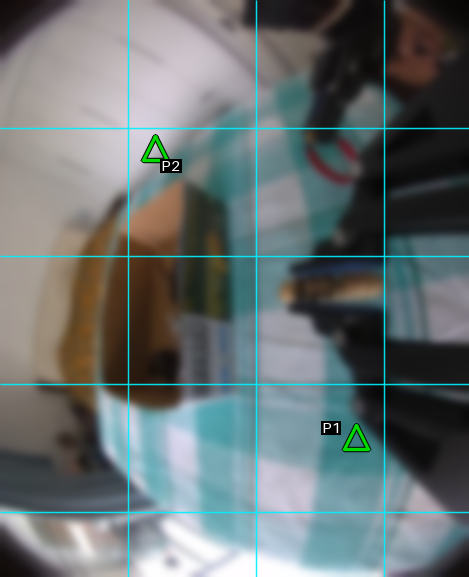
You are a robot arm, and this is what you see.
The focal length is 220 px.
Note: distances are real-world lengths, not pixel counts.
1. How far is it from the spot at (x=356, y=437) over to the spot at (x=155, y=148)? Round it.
2.5 m.
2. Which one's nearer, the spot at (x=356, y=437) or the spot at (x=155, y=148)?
The spot at (x=356, y=437).
